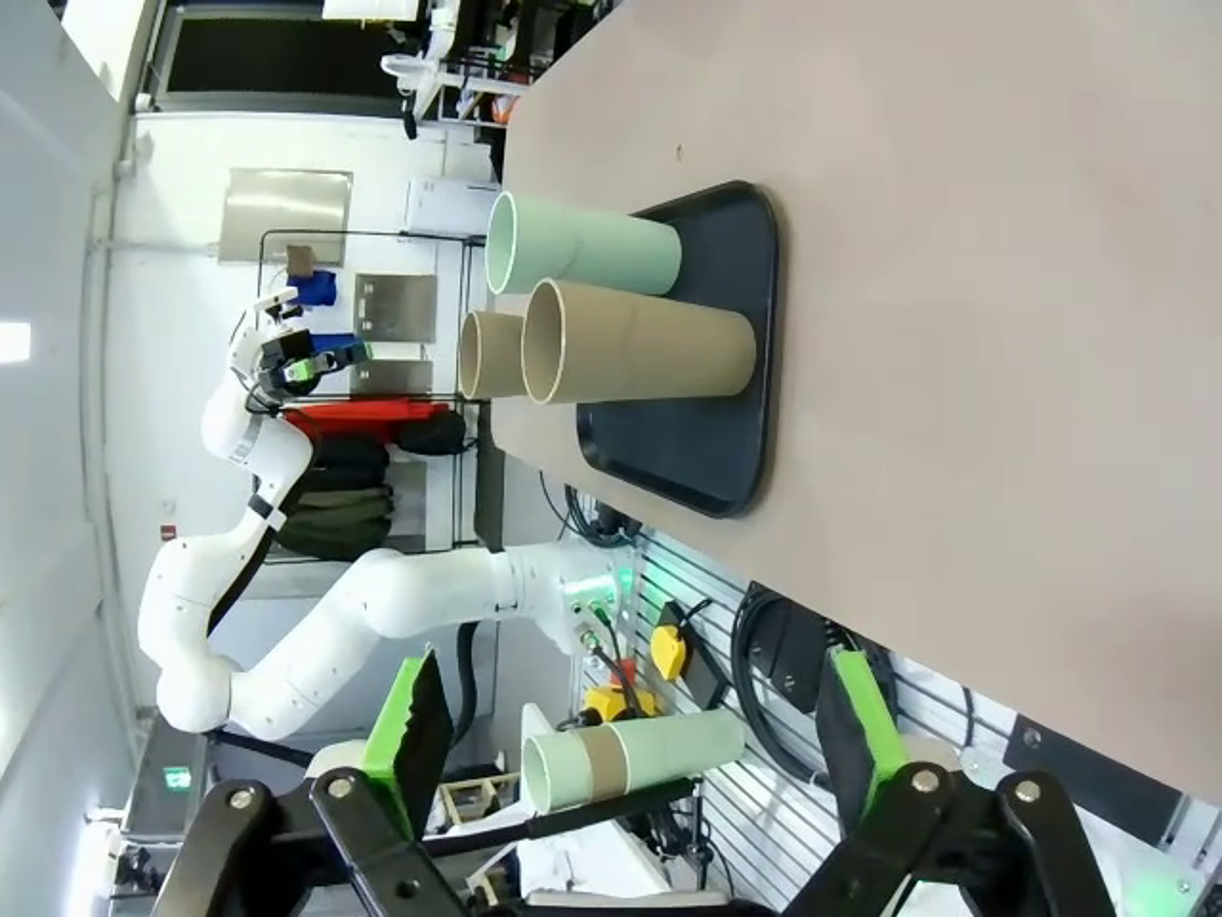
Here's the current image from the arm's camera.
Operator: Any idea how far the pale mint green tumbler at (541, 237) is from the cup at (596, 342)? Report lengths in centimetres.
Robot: 14.1 cm
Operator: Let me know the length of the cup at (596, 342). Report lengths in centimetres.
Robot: 17.2 cm
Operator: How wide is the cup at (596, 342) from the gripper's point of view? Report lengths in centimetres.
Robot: 7.1 cm
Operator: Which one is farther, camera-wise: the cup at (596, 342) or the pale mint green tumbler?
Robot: the pale mint green tumbler
